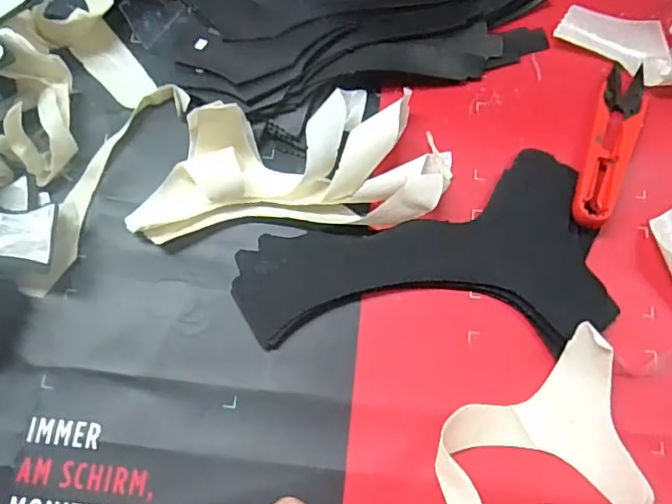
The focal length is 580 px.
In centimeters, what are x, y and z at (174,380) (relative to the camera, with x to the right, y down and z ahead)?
(-8.4, 6.7, 30.3)

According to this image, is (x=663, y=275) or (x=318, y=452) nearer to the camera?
(x=318, y=452)

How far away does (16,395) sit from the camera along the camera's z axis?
29.8cm

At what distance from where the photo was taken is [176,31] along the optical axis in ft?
1.19

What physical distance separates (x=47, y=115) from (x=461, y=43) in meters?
0.24

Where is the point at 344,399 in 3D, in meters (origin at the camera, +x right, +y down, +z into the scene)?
(0.004, 0.076, 0.302)

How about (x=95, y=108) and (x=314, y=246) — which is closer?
(x=314, y=246)

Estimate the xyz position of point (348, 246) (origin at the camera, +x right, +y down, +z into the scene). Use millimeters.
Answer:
(6, -3, 314)

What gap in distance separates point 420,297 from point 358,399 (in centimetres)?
6.4

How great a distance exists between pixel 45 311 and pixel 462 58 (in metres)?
0.28

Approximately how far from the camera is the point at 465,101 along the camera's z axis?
35.5 cm

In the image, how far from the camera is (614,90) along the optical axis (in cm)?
35.4

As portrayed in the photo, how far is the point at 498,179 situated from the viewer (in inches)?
13.29

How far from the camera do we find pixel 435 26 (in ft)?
1.15

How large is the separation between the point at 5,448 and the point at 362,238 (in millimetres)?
209

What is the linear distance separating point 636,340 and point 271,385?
0.648 ft

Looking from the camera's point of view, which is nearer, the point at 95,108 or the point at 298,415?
the point at 298,415

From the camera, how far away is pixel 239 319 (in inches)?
12.14

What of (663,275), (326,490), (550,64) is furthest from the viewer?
(550,64)

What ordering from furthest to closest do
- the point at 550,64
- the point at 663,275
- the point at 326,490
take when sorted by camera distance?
the point at 550,64 → the point at 663,275 → the point at 326,490

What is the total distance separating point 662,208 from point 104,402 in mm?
325

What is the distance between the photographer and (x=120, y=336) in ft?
1.02

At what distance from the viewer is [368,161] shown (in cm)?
31.4
